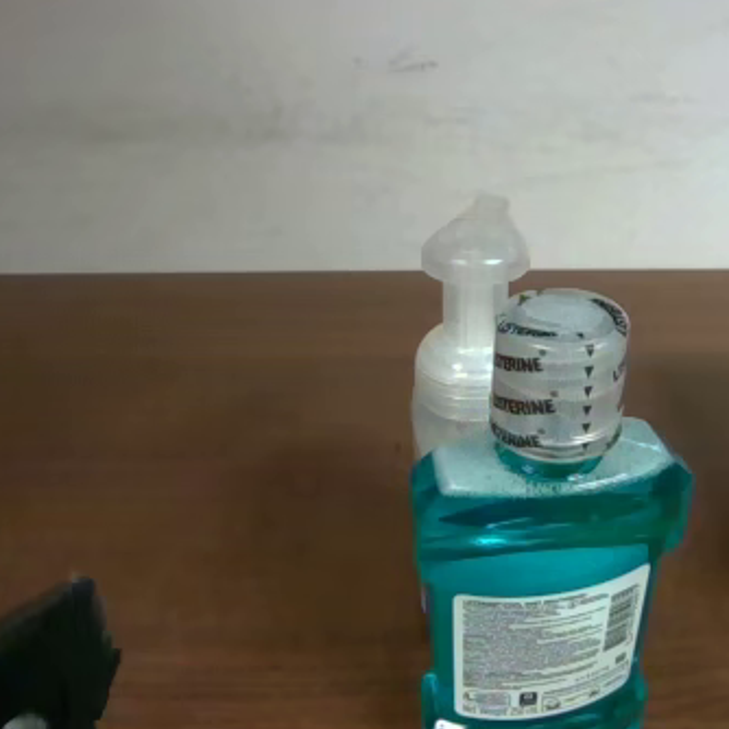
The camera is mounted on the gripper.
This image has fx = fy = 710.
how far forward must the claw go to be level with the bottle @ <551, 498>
Roughly 71 millimetres.

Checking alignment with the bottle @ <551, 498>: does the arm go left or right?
Right.

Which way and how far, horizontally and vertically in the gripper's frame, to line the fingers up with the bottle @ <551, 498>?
Right by 23 millimetres and down by 35 millimetres.

